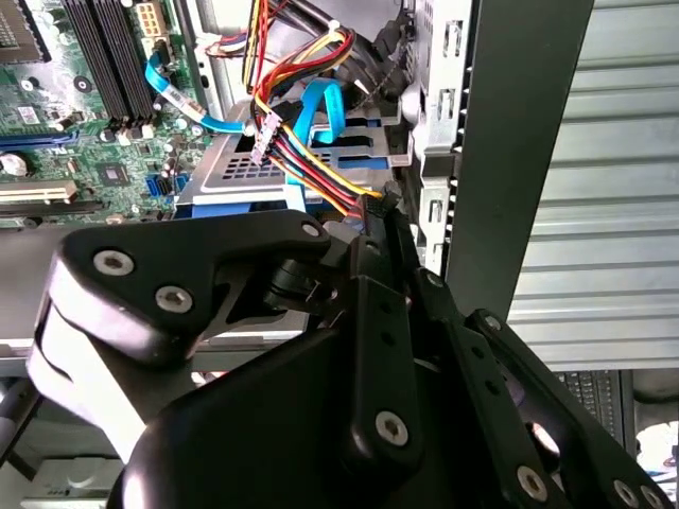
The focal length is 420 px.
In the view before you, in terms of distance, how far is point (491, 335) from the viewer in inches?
4.62

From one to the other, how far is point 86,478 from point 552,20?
2973 millimetres

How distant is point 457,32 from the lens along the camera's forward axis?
0.457 ft

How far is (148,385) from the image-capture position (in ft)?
0.224

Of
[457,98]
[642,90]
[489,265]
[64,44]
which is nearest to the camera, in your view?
[457,98]

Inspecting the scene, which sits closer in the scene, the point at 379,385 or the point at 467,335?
the point at 379,385

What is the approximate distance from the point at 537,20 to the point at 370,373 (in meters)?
0.126

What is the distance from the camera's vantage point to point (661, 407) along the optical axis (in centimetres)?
74.3

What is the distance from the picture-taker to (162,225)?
0.284ft

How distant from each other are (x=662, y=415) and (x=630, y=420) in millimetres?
59

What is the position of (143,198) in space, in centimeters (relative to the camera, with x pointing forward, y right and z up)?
(36.1, -16.8, 4.6)

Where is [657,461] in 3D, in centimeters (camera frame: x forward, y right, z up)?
(82.5, 63.4, -41.6)

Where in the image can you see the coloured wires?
[308,160]

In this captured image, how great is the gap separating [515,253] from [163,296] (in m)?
0.165

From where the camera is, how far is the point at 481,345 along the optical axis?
99mm

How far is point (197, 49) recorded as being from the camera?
295mm

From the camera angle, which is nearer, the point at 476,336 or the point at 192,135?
the point at 476,336

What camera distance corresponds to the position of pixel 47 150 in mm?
334
